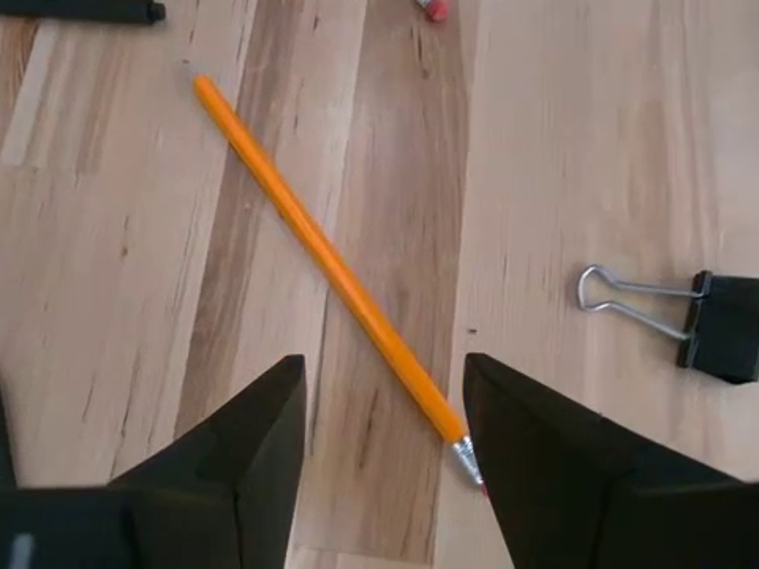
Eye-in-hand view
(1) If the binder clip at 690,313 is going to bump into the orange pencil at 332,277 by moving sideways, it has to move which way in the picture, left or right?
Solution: Left
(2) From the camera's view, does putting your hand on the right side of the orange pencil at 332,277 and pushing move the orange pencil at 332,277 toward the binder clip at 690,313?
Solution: No
